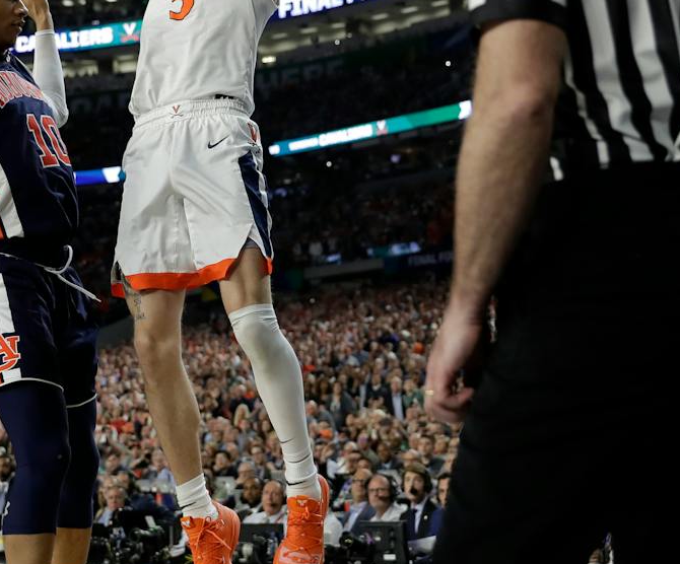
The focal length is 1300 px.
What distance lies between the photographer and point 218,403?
16789 millimetres

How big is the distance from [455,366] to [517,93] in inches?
15.6

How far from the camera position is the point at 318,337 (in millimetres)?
22335

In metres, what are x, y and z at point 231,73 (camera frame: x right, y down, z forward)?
(-0.35, -0.68, 4.15)

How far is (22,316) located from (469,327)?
2.54 metres

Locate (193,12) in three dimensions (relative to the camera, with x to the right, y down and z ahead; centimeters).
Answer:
(-48, -88, 416)

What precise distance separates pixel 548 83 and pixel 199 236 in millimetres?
2374

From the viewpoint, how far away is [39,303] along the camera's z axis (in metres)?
4.16

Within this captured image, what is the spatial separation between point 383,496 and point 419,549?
645 millimetres

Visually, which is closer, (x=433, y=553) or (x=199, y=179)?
(x=433, y=553)

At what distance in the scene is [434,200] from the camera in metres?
31.7

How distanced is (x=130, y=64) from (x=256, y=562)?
91.6 feet

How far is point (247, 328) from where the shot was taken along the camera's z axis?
399 cm

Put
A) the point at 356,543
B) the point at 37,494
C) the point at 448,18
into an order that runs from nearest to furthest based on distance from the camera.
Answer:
the point at 37,494 → the point at 356,543 → the point at 448,18

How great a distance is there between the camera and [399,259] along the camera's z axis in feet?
99.9

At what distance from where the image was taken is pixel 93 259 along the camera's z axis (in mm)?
32923

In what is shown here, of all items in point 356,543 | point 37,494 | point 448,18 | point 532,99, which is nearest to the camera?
point 532,99

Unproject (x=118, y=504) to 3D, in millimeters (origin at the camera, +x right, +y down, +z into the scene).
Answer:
(-2157, 2160, 12597)

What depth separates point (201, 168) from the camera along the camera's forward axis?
4030 mm

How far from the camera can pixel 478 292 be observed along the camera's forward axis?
1808 millimetres

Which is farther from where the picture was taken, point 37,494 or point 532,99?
point 37,494

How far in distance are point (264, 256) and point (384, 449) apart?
887 centimetres

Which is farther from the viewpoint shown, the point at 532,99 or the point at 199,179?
the point at 199,179
